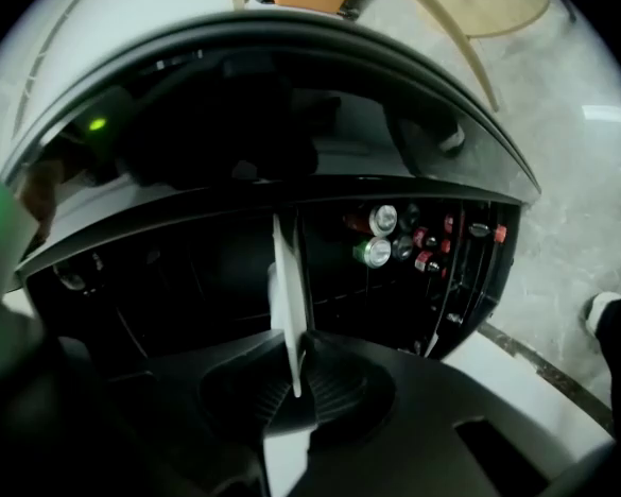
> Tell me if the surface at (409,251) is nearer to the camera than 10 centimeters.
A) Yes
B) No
B
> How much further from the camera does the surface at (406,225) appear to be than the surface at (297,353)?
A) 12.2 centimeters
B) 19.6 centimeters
B
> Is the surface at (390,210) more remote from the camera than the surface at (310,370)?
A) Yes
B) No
A
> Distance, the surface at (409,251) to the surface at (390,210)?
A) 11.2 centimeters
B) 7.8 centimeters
A
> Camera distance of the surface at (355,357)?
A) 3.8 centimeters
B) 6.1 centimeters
B
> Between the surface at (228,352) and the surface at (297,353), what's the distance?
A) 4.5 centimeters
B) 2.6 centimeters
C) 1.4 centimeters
A
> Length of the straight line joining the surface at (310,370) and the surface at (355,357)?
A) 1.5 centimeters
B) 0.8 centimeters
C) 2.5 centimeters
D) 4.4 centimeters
D
